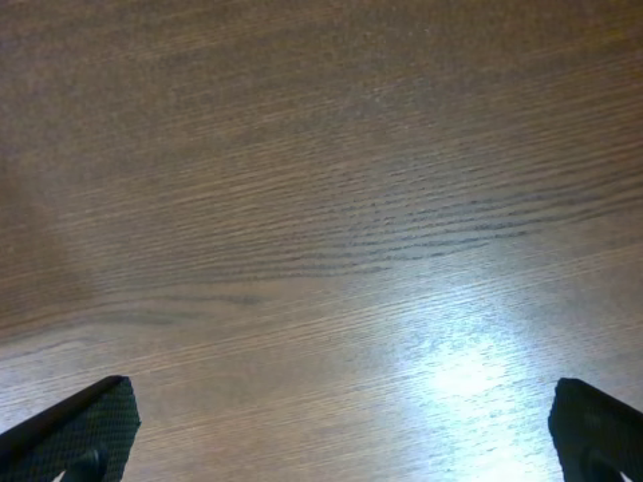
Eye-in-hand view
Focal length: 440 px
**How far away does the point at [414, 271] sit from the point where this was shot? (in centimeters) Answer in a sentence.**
It's 24.3cm away.

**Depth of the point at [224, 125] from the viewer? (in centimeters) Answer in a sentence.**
The camera is 21.5cm from the point at [224, 125].

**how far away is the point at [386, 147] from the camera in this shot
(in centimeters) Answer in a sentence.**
The point at [386, 147] sits about 22.1cm away.

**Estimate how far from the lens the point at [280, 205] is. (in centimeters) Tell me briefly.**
22.8cm.

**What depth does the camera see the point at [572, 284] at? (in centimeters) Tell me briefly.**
Estimated at 24.9cm.

